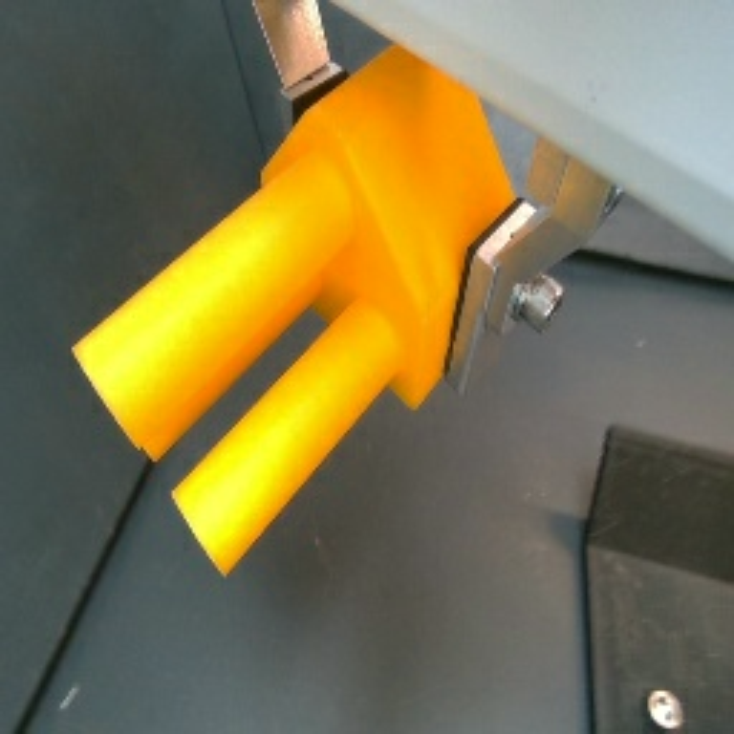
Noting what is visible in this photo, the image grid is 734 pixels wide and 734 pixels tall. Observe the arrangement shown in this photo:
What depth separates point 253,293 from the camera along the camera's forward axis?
10.3 centimetres

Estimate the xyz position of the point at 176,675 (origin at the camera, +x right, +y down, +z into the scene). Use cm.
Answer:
(-7.3, 9.2, 17.9)

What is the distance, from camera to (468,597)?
0.193 metres

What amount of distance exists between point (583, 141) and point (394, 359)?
71mm

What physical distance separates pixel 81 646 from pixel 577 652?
20.5 centimetres

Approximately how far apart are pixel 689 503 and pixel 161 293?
8.21 inches

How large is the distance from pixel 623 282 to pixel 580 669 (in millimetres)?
185

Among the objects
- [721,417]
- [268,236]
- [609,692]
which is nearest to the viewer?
[268,236]

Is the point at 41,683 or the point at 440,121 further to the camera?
the point at 41,683

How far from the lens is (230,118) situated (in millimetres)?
296

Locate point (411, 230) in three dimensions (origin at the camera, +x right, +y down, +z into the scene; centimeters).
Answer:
(1.3, -2.6, 11.3)

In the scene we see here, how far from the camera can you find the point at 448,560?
20.0cm

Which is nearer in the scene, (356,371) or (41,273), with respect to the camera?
(356,371)

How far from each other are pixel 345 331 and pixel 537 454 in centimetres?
14.4

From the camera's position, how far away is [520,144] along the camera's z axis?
28.2 cm

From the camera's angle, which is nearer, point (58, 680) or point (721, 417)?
point (58, 680)

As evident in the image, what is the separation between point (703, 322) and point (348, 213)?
259mm

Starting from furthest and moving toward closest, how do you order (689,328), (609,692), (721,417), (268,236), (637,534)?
(689,328)
(721,417)
(637,534)
(609,692)
(268,236)

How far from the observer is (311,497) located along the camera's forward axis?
216 mm

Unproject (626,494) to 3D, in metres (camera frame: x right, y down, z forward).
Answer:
(0.114, 0.040, 0.190)

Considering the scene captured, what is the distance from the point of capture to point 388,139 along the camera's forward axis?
0.363 ft

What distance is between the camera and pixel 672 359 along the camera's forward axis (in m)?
0.252

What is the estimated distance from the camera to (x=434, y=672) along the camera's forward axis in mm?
179
